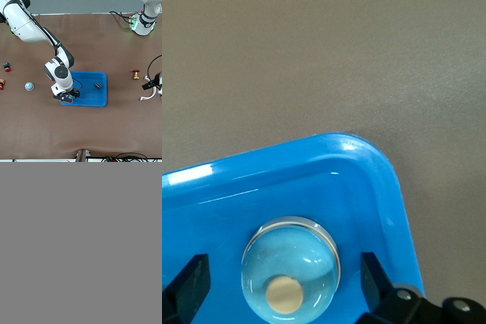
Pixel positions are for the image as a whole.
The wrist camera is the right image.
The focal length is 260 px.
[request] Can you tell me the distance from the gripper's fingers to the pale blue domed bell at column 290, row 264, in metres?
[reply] ~0.021 m.
